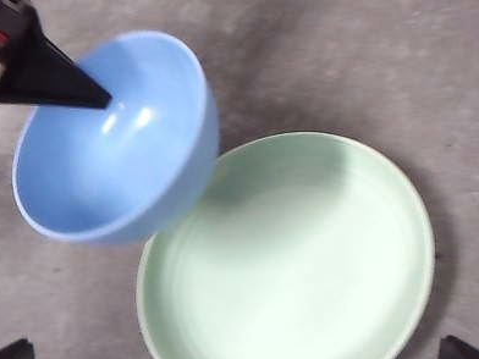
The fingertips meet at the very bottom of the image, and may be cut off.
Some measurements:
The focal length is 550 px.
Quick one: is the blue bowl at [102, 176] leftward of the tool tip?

Yes

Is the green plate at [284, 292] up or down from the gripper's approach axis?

Down

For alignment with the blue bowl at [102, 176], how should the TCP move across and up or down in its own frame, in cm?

Left by 9.7 centimeters; down by 4.0 centimeters

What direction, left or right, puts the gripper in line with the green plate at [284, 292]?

Right

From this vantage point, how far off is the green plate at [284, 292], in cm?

37.3 centimeters

